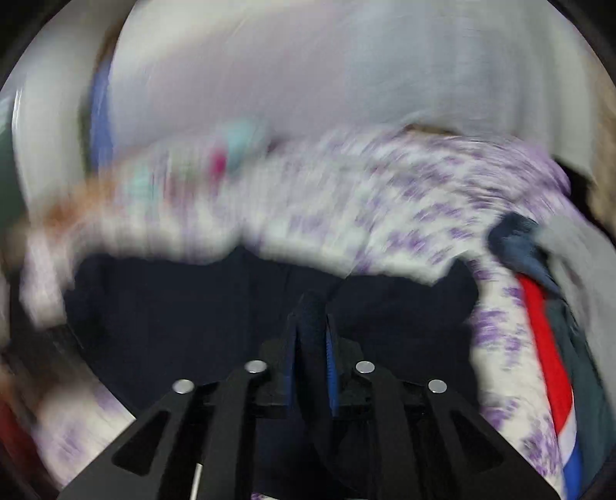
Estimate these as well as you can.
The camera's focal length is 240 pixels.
<question>Please report the distance between the lens and point (372, 347).
[1] 18.0 cm [2] 4.7 cm [3] 9.2 cm [4] 35.4 cm</question>
<answer>1</answer>
<question>Tell me how far into the scene point (209, 192) sits, measured from the camera.
[1] 56.2 cm [2] 245.0 cm [3] 117.4 cm</question>
<answer>1</answer>
<question>In this picture, how far from the camera is point (318, 111)?
[1] 42.7 cm [2] 65.7 cm [3] 27.8 cm</question>
<answer>2</answer>
<question>Which one's further back, point (283, 156) or point (505, 250)?
[1] point (283, 156) [2] point (505, 250)</question>
<answer>1</answer>
<question>Need depth of point (106, 220) from the camera.
[1] 35.6 cm [2] 59.6 cm</question>
<answer>2</answer>
